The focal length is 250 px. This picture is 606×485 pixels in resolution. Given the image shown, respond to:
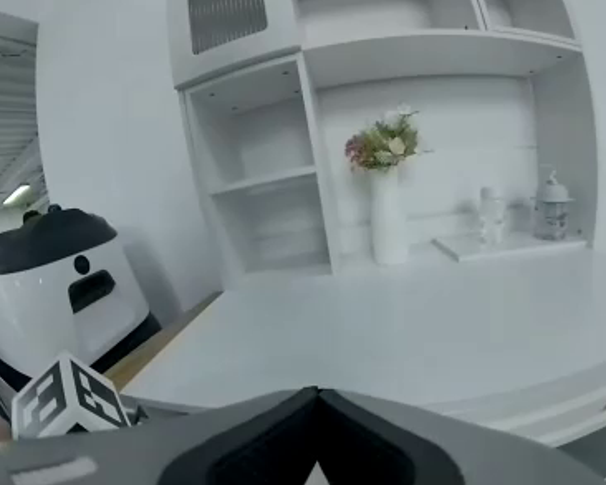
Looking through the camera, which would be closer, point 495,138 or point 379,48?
point 379,48

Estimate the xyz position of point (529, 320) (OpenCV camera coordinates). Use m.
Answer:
(0.314, 0.101, 0.261)

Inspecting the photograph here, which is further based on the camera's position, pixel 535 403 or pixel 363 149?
pixel 363 149

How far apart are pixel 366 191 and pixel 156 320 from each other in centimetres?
86.5

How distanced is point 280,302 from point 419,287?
271 millimetres

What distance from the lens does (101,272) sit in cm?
62.3

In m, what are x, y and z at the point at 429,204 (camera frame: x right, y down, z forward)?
(0.375, -0.120, 0.697)

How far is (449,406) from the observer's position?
190 millimetres

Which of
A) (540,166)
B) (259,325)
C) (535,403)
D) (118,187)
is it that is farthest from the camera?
(118,187)

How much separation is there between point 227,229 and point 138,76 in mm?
730

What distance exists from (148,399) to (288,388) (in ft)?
0.622

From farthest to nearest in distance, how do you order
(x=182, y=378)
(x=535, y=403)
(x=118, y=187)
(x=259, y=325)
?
(x=118, y=187) → (x=259, y=325) → (x=182, y=378) → (x=535, y=403)

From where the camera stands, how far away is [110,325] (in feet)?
1.987

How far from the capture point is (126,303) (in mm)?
693

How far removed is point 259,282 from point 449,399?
501 millimetres

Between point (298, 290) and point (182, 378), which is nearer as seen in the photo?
point (182, 378)

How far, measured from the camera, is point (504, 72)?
1.752ft

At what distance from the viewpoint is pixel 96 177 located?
0.906 meters

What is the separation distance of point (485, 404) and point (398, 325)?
6.37 inches

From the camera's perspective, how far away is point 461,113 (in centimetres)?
61.8

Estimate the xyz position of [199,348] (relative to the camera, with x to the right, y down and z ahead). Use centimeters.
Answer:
(-16.9, 16.7, 36.7)

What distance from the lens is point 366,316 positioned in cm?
37.3

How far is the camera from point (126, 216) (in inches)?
36.13
